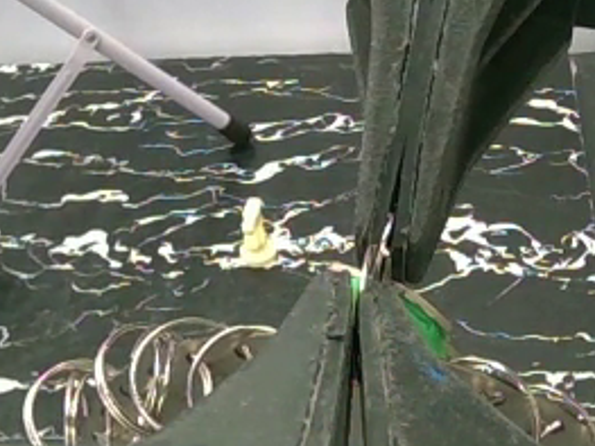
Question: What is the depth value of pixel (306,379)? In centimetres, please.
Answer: 9.8

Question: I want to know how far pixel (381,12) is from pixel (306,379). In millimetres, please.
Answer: 71

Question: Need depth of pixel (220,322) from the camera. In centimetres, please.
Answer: 55.0

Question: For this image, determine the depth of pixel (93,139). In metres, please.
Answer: 0.736

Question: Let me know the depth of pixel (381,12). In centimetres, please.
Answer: 14.5

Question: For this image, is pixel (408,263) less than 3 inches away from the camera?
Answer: nope

